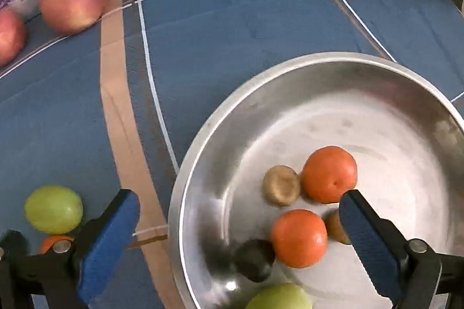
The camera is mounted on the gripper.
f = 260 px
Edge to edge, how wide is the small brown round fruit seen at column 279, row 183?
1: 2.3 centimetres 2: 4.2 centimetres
1
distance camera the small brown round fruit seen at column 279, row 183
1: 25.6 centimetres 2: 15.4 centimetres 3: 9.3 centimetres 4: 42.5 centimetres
2
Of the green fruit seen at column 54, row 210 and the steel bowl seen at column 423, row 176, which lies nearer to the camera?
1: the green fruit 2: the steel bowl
1
